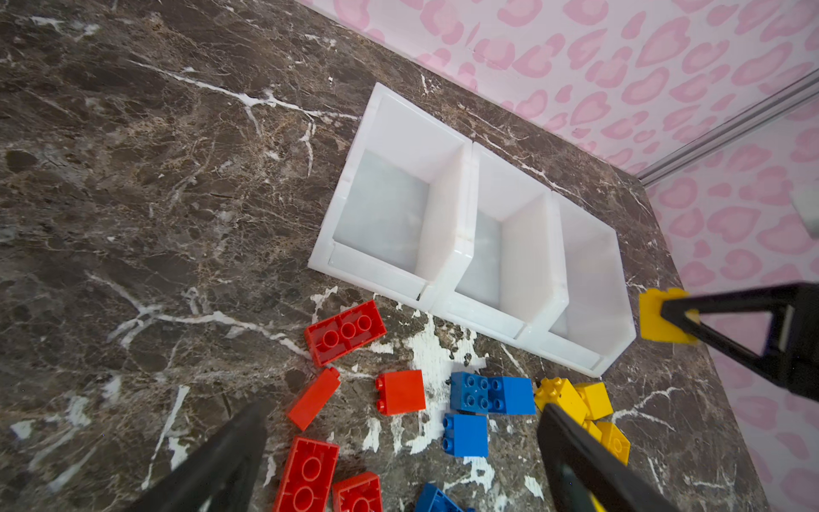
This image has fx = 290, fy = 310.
Trimming the picture from its right side, which would disappear sooner: the small red square plastic brick near column 342, row 333 or the blue brick near column 465, row 441?
Options: the small red square plastic brick | the blue brick
the blue brick
Suppose the blue brick near column 465, row 441 leans over sideways onto the small red square plastic brick near column 342, row 333. Which side of the blue brick near column 465, row 441 should be propped, right or left, camera's view?
Options: left | right
left
